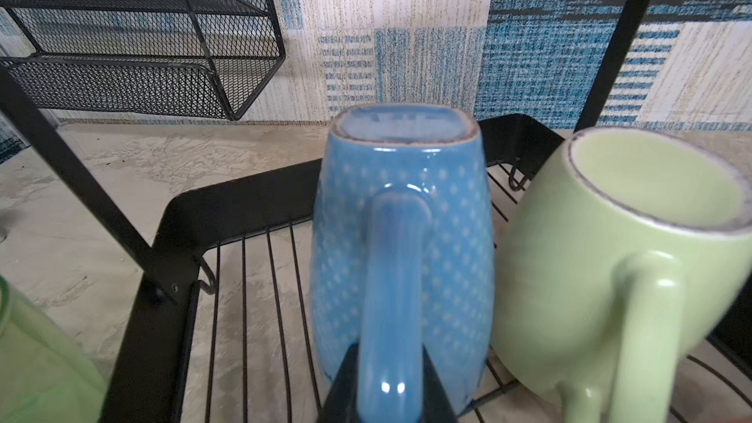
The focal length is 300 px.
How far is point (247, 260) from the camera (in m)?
0.215
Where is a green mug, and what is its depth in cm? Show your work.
Pixel: (575, 286)
Edge pixels: (551, 401), (683, 141)
Span in the image = sqrt((683 - 551)^2 + (401 - 141)^2) = 292 px
True span: about 11.6 cm
Depth = focal length * true span / span in the image = 300 * 11.6 / 292 = 11.9 cm
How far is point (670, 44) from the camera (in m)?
0.328
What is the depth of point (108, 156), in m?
0.341
